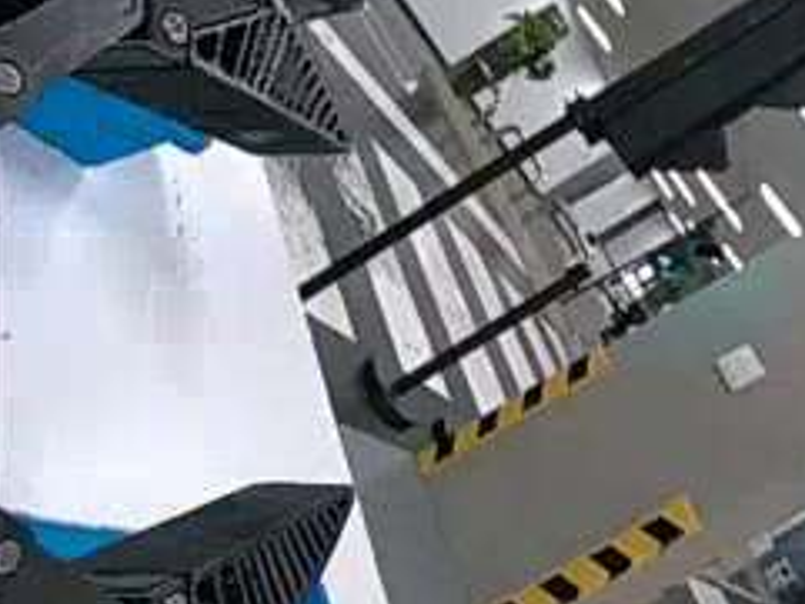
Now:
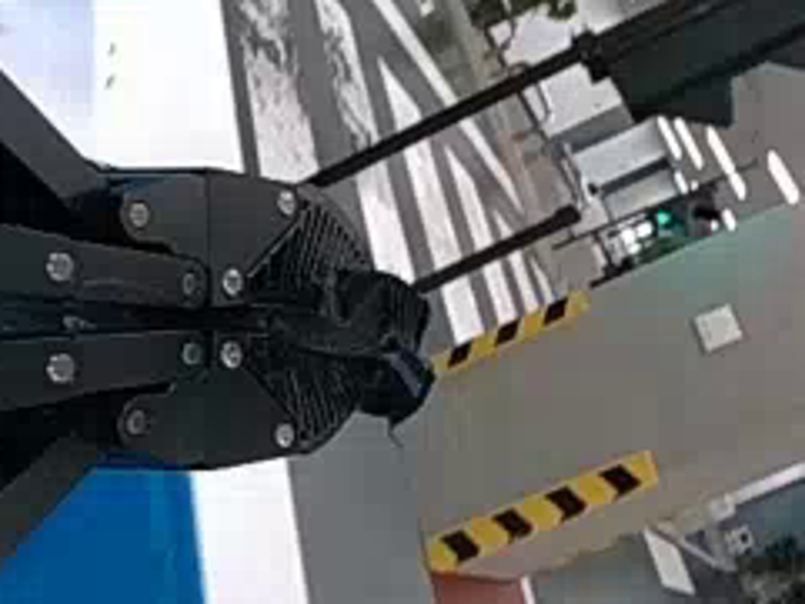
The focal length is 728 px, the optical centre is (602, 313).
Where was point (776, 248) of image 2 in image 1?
[786, 281]
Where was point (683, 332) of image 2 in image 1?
[706, 376]
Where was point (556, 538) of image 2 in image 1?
[604, 599]
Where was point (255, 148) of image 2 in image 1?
hidden
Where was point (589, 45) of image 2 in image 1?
[583, 110]
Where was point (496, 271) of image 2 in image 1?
[511, 338]
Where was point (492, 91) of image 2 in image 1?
[492, 166]
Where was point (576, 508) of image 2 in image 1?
[622, 566]
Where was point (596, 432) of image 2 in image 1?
[629, 483]
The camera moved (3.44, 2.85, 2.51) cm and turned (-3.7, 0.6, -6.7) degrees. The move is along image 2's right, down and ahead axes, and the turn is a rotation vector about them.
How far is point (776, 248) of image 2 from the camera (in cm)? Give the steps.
Same point in image 1: (786, 281)
Lens distortion: small
Corrected for the turn = (786, 281) rotated by (3.7, -0.6, 6.7) degrees = (784, 255)
Parallax in x = 784 − 776 = 8 px, too small to triangulate
Depth by eye ≈ 245.3 cm
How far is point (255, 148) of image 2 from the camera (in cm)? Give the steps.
Same point in image 1: hidden, so can't triangulate
Depth by eye ≈ 244.8 cm
